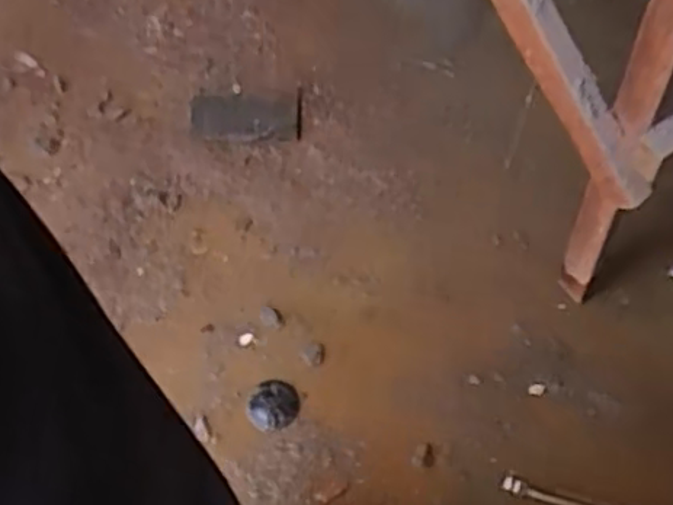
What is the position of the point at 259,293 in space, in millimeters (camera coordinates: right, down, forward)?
(-128, 68, 1427)

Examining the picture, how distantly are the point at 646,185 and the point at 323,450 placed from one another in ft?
2.002

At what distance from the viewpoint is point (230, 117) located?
1537mm

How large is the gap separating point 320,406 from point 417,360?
17.3 centimetres

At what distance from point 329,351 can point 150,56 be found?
0.628m

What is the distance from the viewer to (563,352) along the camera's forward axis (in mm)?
1383

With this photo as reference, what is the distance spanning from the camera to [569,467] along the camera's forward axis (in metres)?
1.315

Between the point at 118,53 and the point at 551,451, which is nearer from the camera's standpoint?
the point at 551,451

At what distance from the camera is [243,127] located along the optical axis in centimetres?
153.5

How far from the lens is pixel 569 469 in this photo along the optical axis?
4.311 feet

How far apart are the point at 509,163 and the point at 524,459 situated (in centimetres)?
55.9

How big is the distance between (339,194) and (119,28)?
514mm

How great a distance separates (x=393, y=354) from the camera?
1.382m

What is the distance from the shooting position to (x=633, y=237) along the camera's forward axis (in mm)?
1455

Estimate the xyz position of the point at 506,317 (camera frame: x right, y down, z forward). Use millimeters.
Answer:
(274, 106, 1386)

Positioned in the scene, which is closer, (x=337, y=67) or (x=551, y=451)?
(x=551, y=451)

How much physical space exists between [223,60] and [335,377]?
2.041ft

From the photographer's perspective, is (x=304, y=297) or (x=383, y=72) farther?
(x=383, y=72)

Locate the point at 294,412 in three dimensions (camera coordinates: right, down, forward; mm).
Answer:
(-67, 253, 1348)

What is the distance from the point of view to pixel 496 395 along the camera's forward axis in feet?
4.437

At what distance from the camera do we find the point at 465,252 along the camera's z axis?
4.694ft
